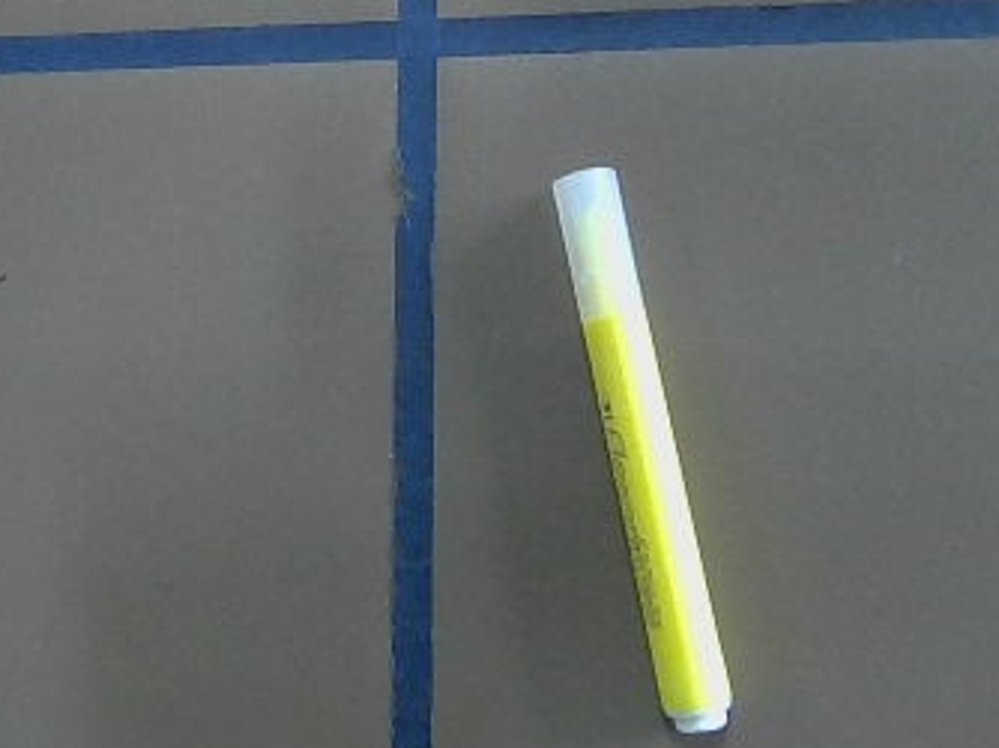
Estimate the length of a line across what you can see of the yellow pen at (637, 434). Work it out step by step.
Actual span: about 13.3 cm
Endpoints: (579, 171), (704, 731)
Span in pixels = sqrt((704 - 579)^2 + (731 - 171)^2) = 574 px
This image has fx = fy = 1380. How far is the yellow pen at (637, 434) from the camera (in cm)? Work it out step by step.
Depth = focal length * actual span / span in pixels = 1380 * 13.3 / 574 = 32.0 cm
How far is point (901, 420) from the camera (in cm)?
32.7
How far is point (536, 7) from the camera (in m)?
0.35
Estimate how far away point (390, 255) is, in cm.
34.9
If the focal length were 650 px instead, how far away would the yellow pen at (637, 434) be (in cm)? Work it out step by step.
Depth = focal length * actual span / span in pixels = 650 * 13.3 / 574 = 15.1 cm
